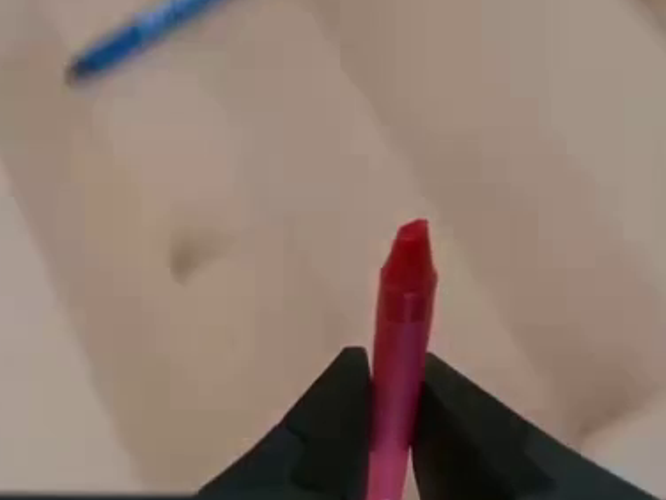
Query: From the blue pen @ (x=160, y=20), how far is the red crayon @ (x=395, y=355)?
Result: Approximately 7.8 inches.
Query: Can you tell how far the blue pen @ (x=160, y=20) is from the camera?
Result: Approximately 9.1 inches.
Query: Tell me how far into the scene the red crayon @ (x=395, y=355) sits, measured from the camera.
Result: Approximately 3.3 inches.
